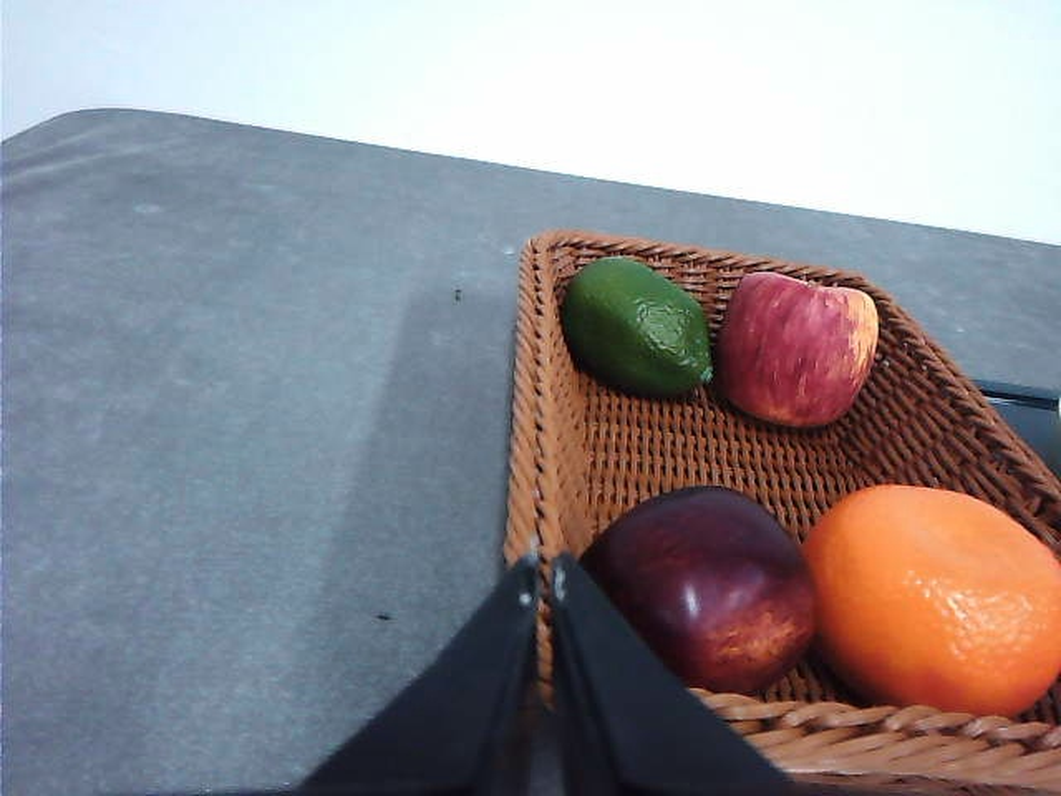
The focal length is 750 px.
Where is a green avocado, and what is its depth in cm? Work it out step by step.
Position in the image: (639, 329)
Edges: (566, 287), (710, 378)
Span in pixels = √((710 - 566)² + (378 - 287)²) = 170 px
Actual span ≈ 8.3 cm
Depth = focal length × actual span / span in pixels = 750 × 8.3 / 170 = 36.6 cm
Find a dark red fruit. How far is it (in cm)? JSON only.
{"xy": [712, 586], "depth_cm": 19.8}
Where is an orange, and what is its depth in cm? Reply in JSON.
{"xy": [937, 596], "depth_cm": 20.8}
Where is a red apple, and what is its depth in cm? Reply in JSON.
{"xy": [794, 345], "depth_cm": 33.2}
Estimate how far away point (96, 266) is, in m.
0.424
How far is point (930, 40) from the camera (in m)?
0.651
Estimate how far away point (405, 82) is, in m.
0.661
